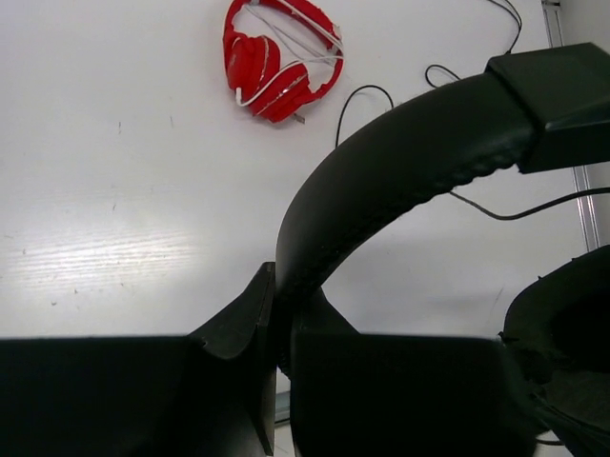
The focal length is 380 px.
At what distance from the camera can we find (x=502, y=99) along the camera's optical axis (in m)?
0.069

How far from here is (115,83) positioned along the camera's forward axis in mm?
479

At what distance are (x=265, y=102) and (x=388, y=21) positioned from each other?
0.997 feet

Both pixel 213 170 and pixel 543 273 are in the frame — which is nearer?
pixel 213 170

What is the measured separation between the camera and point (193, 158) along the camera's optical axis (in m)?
0.500

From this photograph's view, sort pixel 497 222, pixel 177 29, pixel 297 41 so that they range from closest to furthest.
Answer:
pixel 177 29
pixel 297 41
pixel 497 222

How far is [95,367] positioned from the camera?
0.032 meters

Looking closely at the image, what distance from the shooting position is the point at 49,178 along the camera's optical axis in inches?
17.50

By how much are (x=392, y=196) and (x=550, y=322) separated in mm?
143

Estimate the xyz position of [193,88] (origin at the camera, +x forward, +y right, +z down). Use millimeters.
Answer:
(510, -153, -197)

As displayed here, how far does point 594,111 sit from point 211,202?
1.552 ft

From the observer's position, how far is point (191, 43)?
51.5cm

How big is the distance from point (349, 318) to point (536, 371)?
38.9 centimetres

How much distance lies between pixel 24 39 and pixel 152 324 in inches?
15.01

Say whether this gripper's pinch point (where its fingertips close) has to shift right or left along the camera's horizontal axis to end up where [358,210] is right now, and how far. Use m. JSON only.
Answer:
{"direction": "right", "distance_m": 0.017}

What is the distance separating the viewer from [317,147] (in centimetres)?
55.9

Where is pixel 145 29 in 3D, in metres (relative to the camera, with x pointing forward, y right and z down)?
(0.498, -0.214, -0.273)

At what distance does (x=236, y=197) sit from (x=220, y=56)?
0.203 m

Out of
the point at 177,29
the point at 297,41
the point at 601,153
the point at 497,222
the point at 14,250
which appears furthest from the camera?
the point at 497,222

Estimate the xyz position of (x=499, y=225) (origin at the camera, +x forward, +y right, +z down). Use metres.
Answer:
(0.654, 0.342, -0.012)

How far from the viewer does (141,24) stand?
19.54 inches

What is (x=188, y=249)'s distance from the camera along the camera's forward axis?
0.487 metres

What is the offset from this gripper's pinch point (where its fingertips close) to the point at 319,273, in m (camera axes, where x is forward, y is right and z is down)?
(-0.061, 0.010, -0.007)

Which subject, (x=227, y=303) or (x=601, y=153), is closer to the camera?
(x=601, y=153)

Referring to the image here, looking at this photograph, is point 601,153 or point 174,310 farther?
point 174,310

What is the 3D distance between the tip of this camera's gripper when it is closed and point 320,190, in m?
0.069

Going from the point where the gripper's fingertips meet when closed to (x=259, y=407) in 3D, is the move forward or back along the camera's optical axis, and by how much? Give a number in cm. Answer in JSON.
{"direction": "back", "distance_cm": 7.4}
